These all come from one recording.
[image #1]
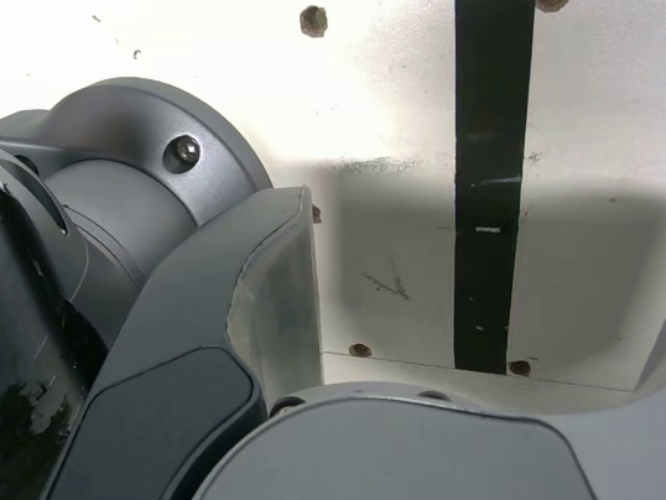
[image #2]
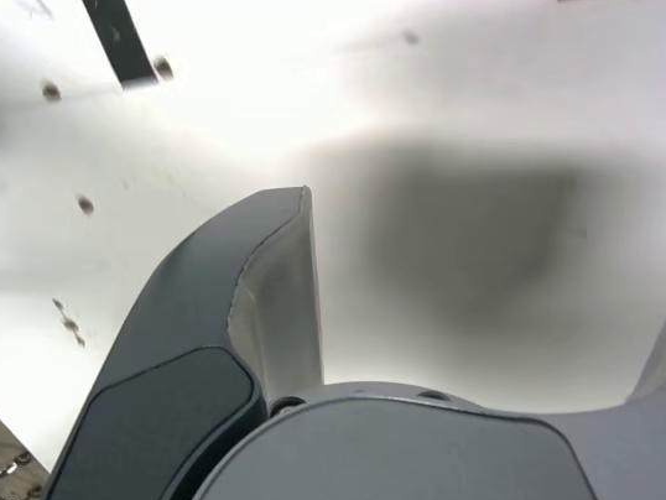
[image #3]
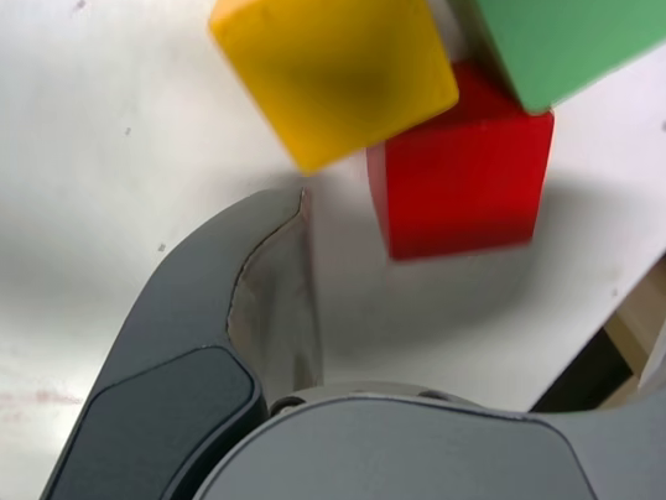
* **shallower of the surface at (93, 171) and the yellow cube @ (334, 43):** The yellow cube @ (334, 43)
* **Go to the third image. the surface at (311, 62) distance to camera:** 10 centimetres
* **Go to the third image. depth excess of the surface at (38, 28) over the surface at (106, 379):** 5 centimetres
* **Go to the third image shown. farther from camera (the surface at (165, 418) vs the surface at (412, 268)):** The surface at (412, 268)
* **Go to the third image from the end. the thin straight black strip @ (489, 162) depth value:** 15 centimetres
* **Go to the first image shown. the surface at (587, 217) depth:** 15 centimetres
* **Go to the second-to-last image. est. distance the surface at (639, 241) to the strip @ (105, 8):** 27 centimetres
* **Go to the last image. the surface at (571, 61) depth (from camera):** 10 centimetres
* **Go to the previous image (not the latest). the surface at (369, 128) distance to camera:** 22 centimetres
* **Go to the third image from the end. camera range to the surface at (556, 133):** 14 centimetres
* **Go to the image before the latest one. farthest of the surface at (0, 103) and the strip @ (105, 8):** The surface at (0, 103)
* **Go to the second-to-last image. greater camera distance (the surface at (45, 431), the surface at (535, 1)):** The surface at (45, 431)
